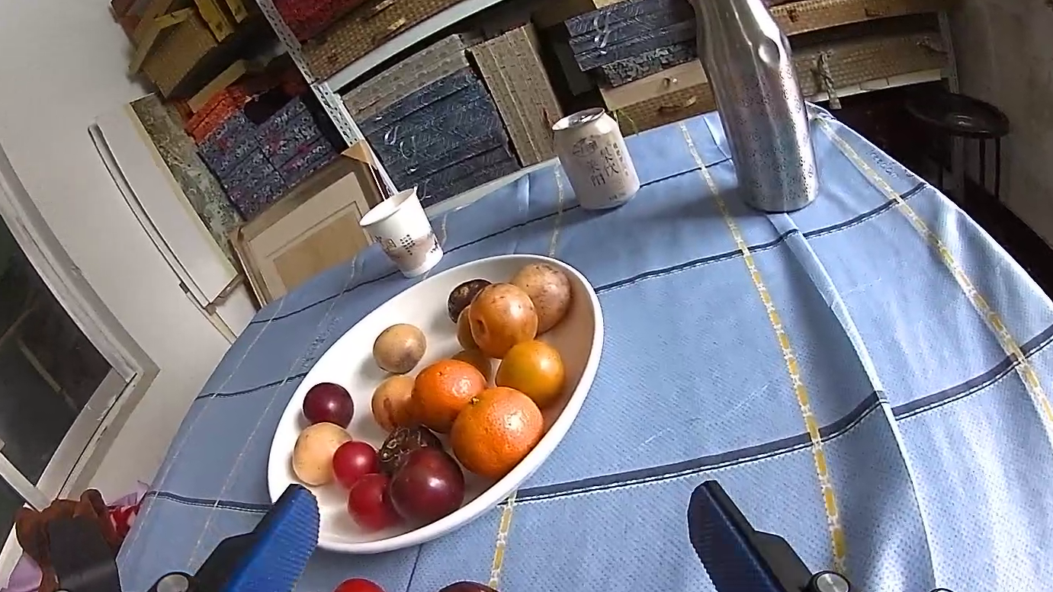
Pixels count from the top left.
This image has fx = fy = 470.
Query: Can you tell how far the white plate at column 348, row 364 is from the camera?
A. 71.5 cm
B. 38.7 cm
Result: B. 38.7 cm
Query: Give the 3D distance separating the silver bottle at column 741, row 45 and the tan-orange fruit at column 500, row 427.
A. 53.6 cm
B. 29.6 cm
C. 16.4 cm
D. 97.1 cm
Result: B. 29.6 cm
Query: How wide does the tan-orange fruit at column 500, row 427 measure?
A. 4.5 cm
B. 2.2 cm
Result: A. 4.5 cm
